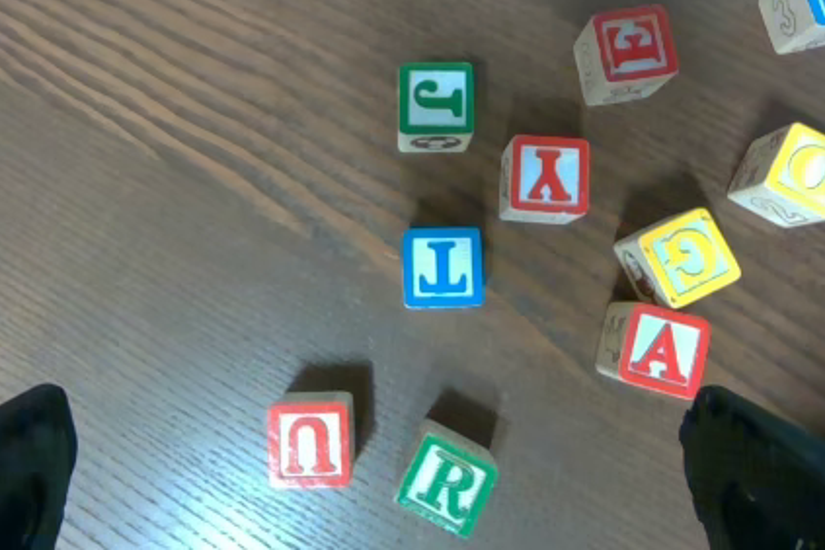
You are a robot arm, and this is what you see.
**Question:** Is the red-lettered cube at column 311, row 416 positioned on the right or on the left of the yellow-topped cube at column 677, row 260, as seen in the image?
**Answer:** Left.

**Question:** In this photo, which way must the yellow-topped cube at column 677, row 260 travel vertically to reach the red-lettered cube at column 311, row 416: up or down?
**Answer:** Down.

**Question:** Is a 7 cm forward movement of the gripper going to overshoot the yellow-topped cube at column 677, row 260 with the fingertips? Reply YES or NO.
**Answer:** NO.

